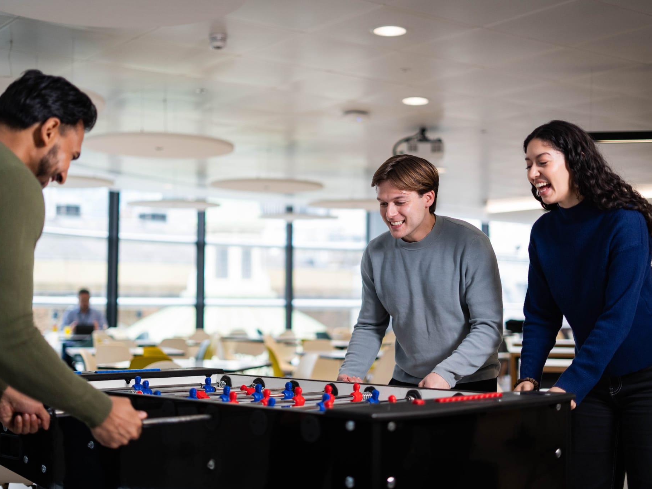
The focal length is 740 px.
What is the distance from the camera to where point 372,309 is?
3.16 meters

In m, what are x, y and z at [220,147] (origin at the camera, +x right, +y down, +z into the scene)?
(-0.99, -0.91, 6.94)

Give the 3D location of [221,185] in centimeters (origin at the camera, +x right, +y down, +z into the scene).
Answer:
(-139, -79, 989)

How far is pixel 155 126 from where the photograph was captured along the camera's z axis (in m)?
8.66

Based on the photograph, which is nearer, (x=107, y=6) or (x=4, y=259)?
(x=4, y=259)

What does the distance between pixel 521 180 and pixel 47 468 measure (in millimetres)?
10684

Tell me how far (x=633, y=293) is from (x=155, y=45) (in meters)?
4.64

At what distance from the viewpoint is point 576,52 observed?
602 cm

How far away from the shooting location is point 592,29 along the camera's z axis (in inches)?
217

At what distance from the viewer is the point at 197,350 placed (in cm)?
1084

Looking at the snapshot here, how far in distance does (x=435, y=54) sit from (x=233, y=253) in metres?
10.3

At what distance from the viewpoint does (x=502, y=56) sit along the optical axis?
614cm

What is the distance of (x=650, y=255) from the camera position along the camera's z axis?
2431 millimetres

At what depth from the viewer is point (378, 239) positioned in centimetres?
313

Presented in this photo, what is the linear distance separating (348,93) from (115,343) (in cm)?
373

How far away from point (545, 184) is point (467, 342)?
65 cm

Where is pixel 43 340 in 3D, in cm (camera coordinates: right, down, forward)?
(-66, 23, 173)

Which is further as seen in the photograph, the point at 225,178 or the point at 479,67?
the point at 225,178

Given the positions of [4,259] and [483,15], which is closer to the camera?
[4,259]

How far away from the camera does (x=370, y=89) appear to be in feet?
23.4

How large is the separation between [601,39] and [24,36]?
4462mm

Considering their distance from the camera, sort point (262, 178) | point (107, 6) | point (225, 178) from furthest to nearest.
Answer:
point (225, 178), point (262, 178), point (107, 6)

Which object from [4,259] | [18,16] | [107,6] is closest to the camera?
[4,259]
